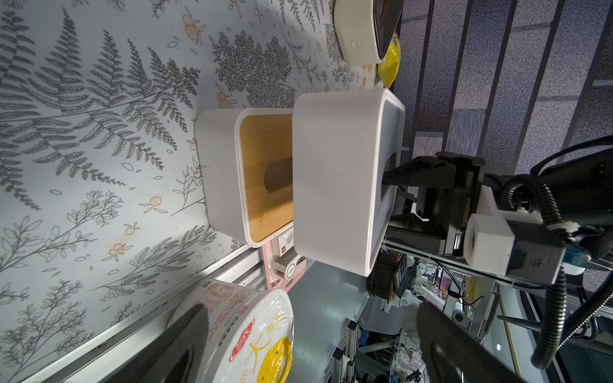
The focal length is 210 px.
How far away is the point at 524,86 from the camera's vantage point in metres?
0.55

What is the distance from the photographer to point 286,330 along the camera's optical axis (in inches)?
8.28

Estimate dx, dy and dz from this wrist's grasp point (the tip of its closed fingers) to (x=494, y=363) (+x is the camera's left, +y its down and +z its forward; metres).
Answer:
(-0.048, -0.008, -0.039)

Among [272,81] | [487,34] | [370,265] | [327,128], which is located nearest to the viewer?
[327,128]

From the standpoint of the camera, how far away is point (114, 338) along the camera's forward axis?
0.17m

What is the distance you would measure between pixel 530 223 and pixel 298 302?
376mm

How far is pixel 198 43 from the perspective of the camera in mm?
191

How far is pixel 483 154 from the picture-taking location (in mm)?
627

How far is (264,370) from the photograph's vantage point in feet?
0.63

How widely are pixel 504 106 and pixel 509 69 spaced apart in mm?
85

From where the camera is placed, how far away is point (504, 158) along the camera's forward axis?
60.4cm

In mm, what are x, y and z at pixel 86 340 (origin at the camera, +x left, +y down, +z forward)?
(166, 105, 160)

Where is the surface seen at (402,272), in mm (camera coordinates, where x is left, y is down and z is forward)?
(-366, 304, 853)

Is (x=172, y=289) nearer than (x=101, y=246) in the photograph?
No

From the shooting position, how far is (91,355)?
0.16 m

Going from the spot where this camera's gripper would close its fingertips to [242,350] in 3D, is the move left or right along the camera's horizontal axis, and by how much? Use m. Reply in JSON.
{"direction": "left", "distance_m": 0.052}

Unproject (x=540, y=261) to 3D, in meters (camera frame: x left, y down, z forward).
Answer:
(-0.150, 0.043, 0.140)

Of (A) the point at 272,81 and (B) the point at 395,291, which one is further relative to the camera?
(B) the point at 395,291

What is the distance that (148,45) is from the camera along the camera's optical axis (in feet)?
0.53

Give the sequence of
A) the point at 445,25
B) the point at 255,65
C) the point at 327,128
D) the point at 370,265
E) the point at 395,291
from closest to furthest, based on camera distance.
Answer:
the point at 327,128 → the point at 370,265 → the point at 255,65 → the point at 445,25 → the point at 395,291

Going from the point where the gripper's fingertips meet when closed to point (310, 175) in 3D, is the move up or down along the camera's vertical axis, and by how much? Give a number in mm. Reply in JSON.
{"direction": "up", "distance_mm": 61}

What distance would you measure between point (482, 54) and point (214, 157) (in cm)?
74.0

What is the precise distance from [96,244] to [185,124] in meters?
0.11

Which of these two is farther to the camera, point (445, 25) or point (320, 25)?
point (445, 25)

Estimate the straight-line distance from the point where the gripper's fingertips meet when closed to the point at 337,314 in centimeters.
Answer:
62.5

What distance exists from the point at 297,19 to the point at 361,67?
0.25m

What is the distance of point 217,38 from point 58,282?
21.7 centimetres
